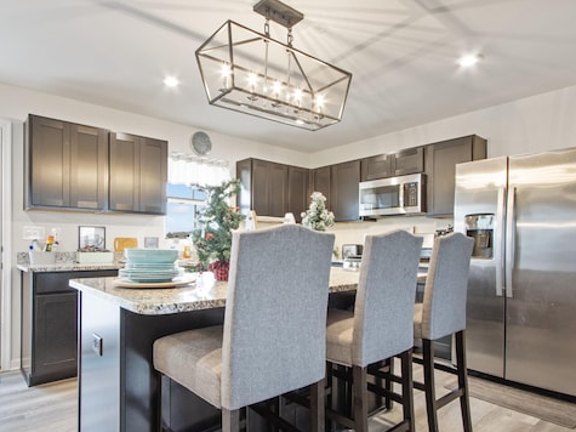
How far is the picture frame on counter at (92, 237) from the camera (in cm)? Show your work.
Edge pixels: (78, 238), (105, 238)
True size ~ 28.0 cm
Size in the image = 105 - 78 = 27 px
Focal length ~ 360 px
Distance from the camera = focal length * true size / size in the image = 360 * 28.0 / 27 = 373.3 cm
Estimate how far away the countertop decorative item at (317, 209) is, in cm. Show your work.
Edge pixels: (317, 191), (317, 231)
True size ~ 30.2 cm
Size in the image = 231 - 191 = 40 px
Distance from the camera = focal length * true size / size in the image = 360 * 30.2 / 40 = 271.8 cm
